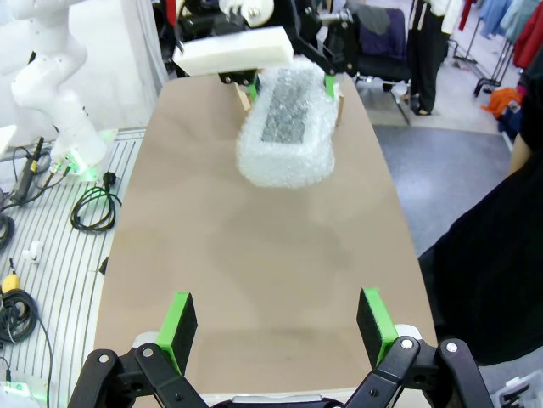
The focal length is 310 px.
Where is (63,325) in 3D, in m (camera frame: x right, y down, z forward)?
(-0.494, 0.271, 0.579)

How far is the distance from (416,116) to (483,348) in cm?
217.3

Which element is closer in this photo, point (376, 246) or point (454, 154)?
point (376, 246)

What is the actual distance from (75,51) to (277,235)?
68.9 cm

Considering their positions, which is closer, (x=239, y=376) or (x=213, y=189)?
(x=239, y=376)

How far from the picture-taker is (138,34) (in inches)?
62.78

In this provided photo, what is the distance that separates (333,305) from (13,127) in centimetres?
125.6

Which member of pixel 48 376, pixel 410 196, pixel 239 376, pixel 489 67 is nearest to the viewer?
pixel 239 376

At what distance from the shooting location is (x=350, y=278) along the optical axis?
525mm

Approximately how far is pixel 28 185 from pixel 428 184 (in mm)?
2102

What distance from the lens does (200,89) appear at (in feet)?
2.840

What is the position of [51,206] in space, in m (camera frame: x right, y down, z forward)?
(-0.677, -0.012, 0.780)

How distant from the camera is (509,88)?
224.2 centimetres

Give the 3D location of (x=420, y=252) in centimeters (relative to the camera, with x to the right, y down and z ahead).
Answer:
(81.6, 23.0, 156.8)

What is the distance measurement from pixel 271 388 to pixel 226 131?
585 millimetres

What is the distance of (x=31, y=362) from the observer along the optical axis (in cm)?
51.2

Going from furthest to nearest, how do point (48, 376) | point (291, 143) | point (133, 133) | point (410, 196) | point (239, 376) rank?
point (410, 196), point (133, 133), point (48, 376), point (239, 376), point (291, 143)

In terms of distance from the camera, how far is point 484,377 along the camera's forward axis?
1142 mm

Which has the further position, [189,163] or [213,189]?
[189,163]

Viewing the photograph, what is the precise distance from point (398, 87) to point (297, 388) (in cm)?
269.4

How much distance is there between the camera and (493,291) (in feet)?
1.478

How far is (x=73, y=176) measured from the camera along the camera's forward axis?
0.825m

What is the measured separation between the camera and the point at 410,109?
2.286m
